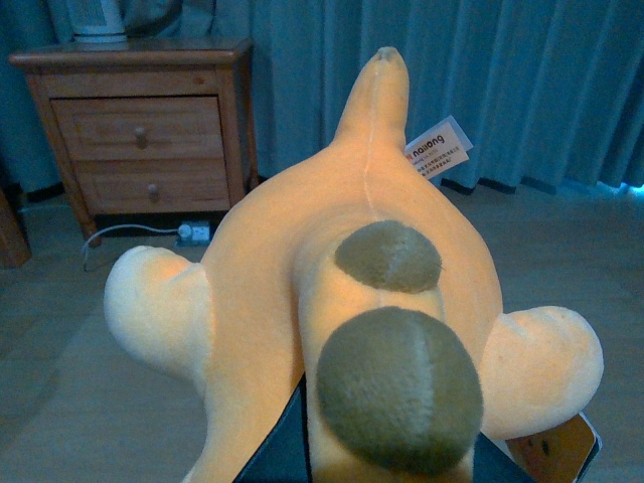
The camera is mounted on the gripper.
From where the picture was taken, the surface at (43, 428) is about 0.667 m away.
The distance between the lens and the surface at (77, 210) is 1.078 m.
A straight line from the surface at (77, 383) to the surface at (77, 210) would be 0.531 m long.
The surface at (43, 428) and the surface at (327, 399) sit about 0.816 m from each other.
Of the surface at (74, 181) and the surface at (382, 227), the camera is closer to the surface at (382, 227).
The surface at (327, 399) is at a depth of 0.062 m.
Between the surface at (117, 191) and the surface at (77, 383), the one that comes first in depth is the surface at (77, 383).
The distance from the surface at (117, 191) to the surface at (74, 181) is 0.105 m.
